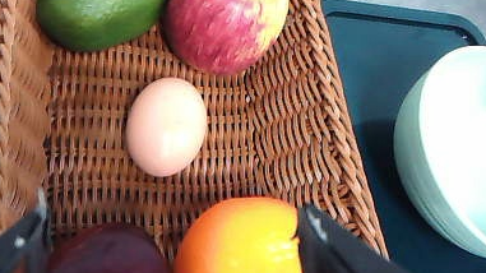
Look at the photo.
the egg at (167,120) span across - 4.4 cm.
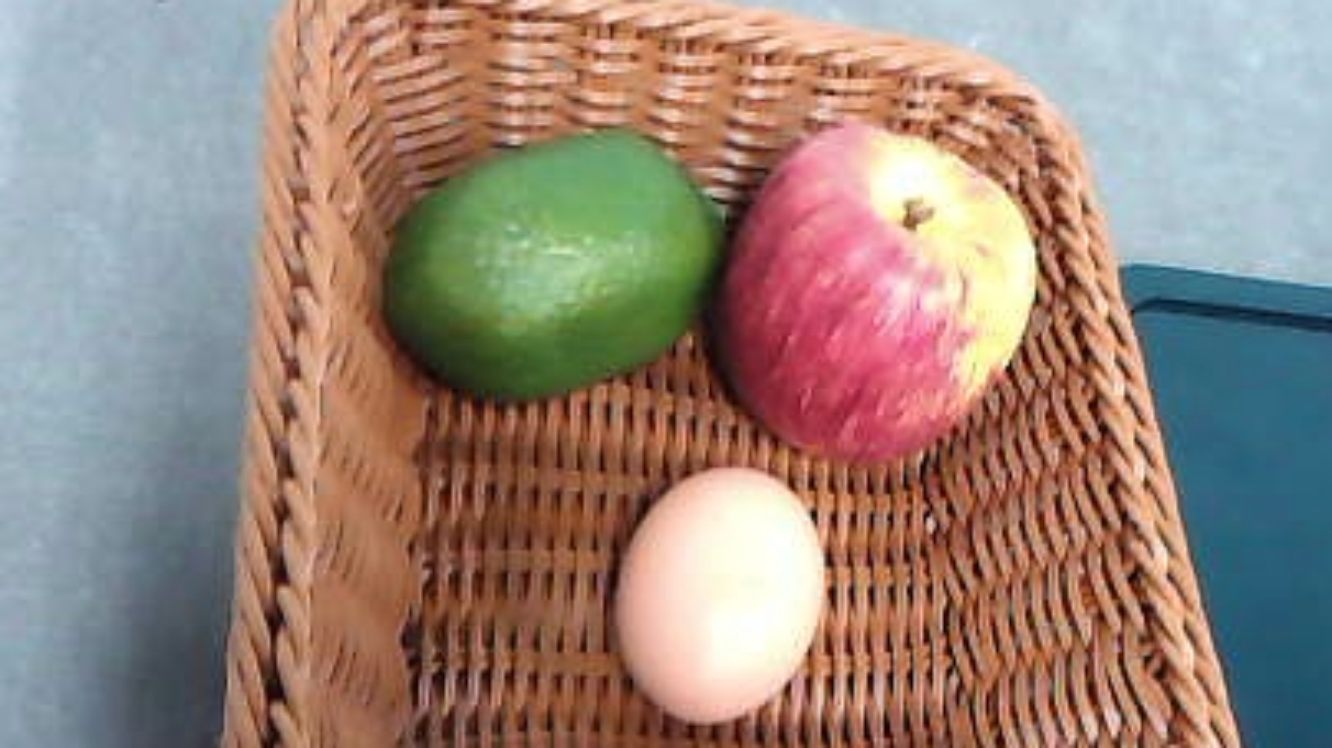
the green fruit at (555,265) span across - 5.2 cm.
